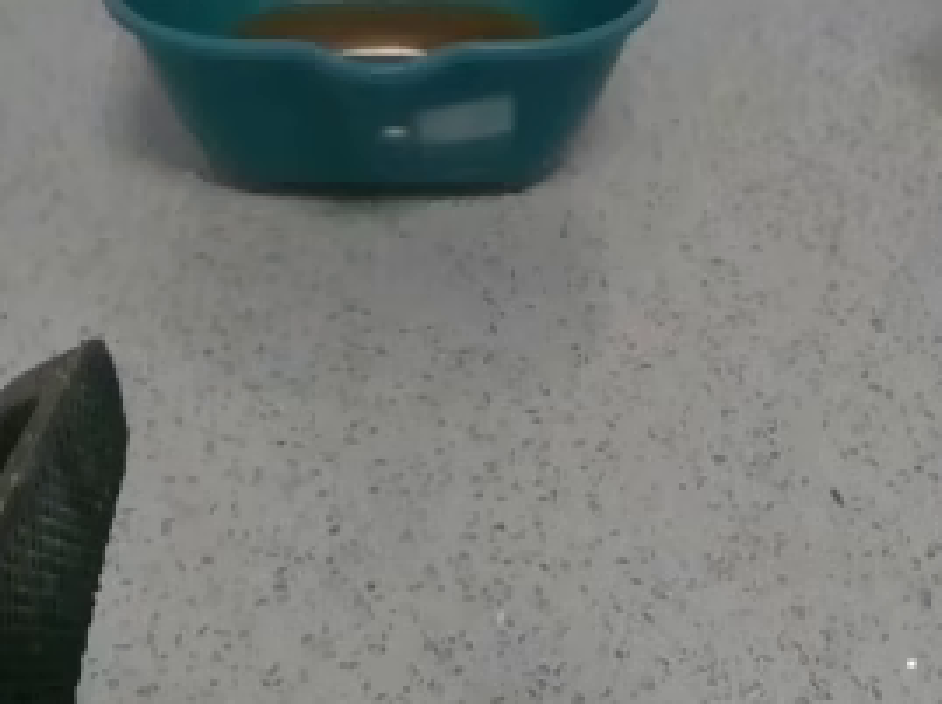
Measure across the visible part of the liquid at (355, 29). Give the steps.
Real span ≈ 14.4 cm
Opposite edges: (239, 29), (541, 29)
Span in pixels = 541 - 239 = 302 px
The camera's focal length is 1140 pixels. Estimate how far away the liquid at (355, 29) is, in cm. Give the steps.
Depth = focal length · real span / span in pixels = 1140 · 14.4 / 302 = 54.4 cm
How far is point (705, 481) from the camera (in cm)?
35.8
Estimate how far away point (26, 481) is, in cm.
9.6
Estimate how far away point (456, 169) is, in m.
0.45
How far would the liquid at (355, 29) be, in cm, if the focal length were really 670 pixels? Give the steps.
Depth = focal length · real span / span in pixels = 670 · 14.4 / 302 = 31.9 cm
